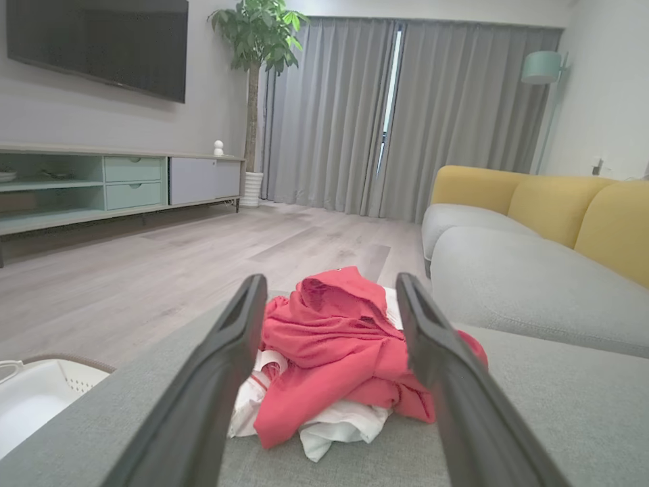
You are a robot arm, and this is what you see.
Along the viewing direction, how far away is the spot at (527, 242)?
1.26 meters
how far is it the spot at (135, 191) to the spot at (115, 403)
1.92 meters
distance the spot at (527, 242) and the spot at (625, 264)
0.32 meters
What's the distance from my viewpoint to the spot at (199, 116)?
2.84 meters
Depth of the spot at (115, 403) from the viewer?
0.29 meters
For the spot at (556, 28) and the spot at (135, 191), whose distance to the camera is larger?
the spot at (556, 28)
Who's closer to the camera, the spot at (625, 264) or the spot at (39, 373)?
the spot at (39, 373)
